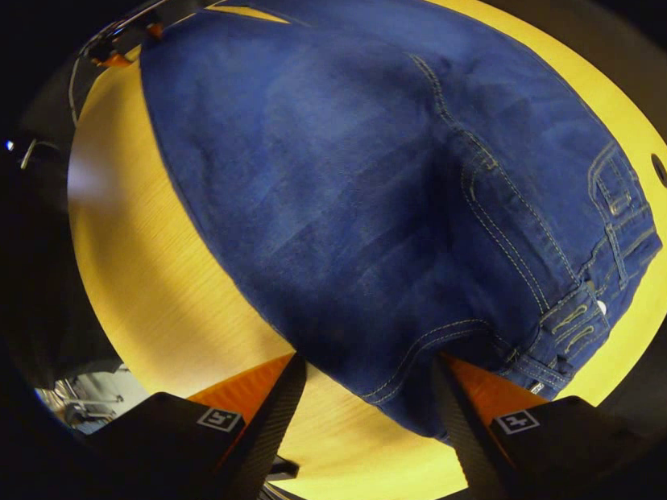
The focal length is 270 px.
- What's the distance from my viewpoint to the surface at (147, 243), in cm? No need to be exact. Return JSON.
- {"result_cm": 16}
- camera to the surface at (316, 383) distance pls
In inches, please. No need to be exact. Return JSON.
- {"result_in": 5}
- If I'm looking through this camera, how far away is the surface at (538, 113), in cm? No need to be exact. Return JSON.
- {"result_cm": 12}
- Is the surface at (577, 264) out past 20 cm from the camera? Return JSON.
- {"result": false}
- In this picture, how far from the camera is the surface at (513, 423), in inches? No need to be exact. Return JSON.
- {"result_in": 2}
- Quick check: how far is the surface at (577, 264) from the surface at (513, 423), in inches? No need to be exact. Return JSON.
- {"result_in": 5}
